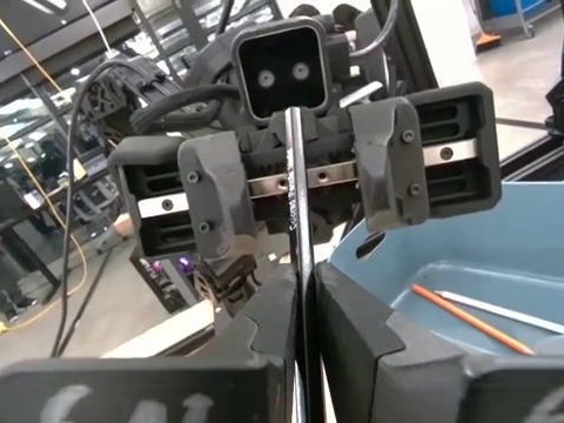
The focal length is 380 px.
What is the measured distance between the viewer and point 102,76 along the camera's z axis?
1.301 ft

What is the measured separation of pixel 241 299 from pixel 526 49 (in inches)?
185.37

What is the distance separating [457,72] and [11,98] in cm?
458.2

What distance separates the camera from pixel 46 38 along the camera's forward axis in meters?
3.554

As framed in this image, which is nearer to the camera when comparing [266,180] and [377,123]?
[377,123]

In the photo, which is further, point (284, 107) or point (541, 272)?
point (541, 272)

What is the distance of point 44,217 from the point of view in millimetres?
3889

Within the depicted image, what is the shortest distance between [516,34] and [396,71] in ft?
16.336

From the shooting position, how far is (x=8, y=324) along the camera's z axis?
389.0 centimetres

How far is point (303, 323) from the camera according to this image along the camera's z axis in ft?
0.308

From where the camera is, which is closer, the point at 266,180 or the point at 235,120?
the point at 266,180

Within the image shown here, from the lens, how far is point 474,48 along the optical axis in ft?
14.901

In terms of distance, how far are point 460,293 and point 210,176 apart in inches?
16.00

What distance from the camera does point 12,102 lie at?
3.647 m

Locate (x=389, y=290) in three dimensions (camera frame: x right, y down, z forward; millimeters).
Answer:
(141, 104, 504)

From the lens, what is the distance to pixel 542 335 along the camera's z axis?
378 mm

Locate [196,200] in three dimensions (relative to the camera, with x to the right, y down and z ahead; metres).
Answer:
(-0.040, -0.005, 0.176)

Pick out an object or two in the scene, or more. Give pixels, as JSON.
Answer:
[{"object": "thin dark pencil", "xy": [293, 223]}]
